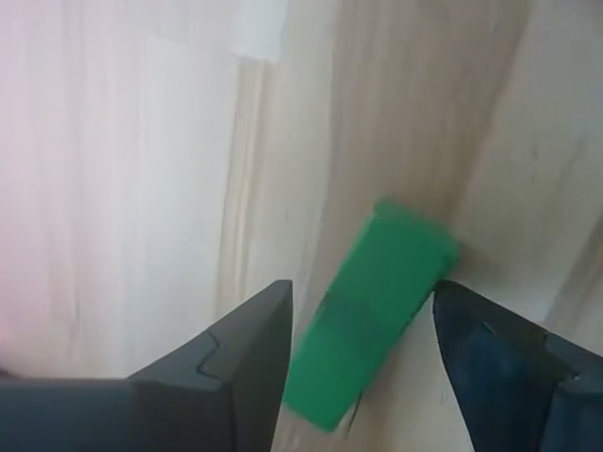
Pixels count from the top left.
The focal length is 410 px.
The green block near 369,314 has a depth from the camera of 11.2 cm.
